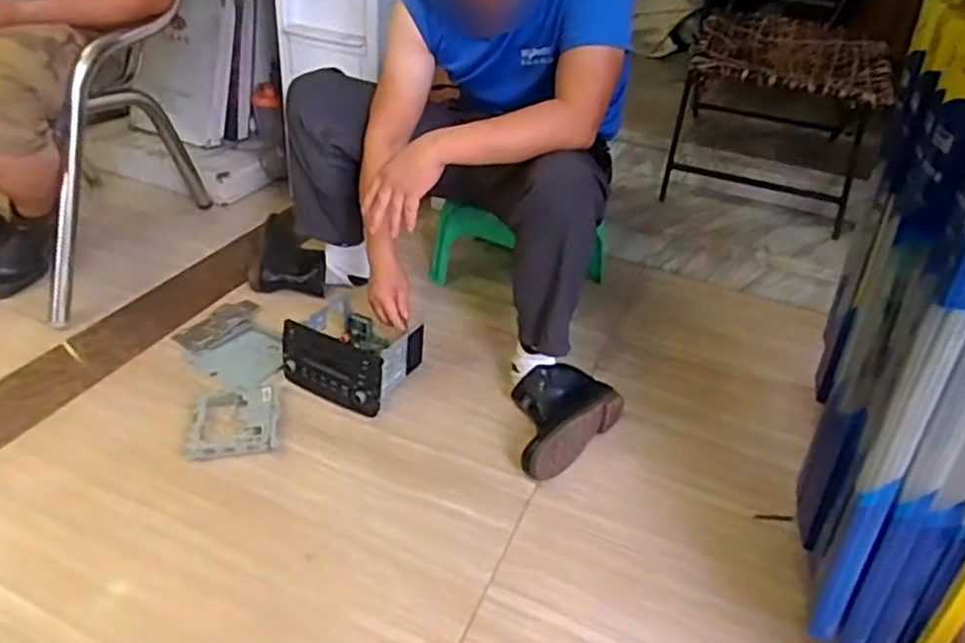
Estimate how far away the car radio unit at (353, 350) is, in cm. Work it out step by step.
Endpoints: (285, 321), (418, 368)
True size ~ 26.5 cm
Apparent size = sqrt((418 - 285)**2 + (368 - 321)**2) = 141 px
Focal length ~ 690 px
Distance = focal length * true size / apparent size = 690 * 26.5 / 141 = 129.7 cm
